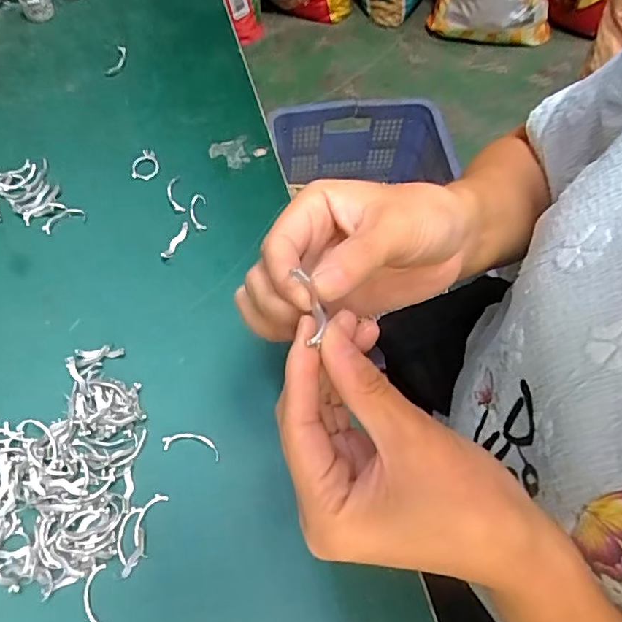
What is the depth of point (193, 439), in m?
0.336
